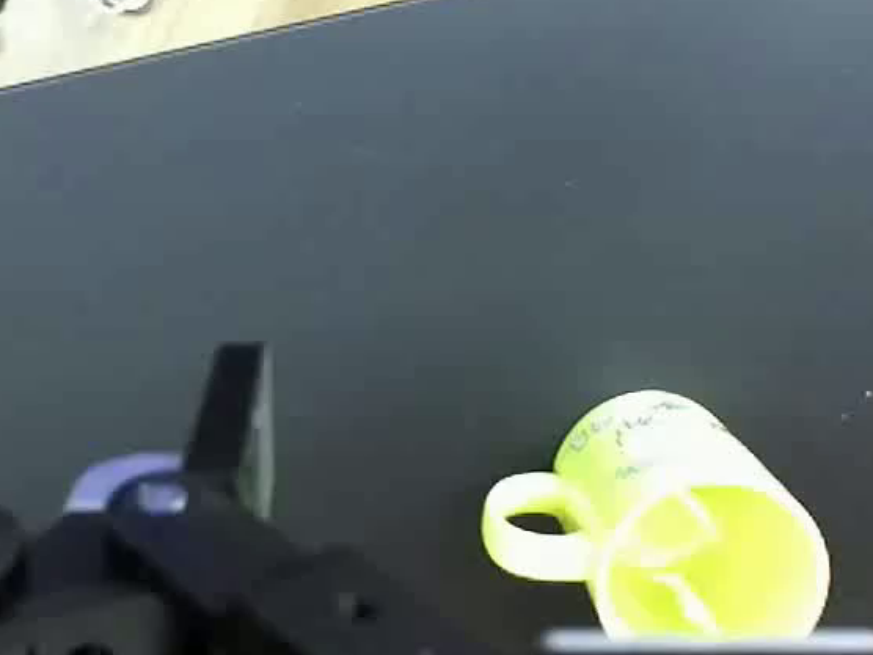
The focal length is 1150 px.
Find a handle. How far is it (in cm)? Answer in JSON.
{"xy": [542, 556], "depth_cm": 44.2}
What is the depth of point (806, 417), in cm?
51.5
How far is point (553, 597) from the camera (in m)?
0.531
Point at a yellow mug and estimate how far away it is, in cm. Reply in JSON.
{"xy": [688, 545], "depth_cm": 47.3}
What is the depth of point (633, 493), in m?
0.427
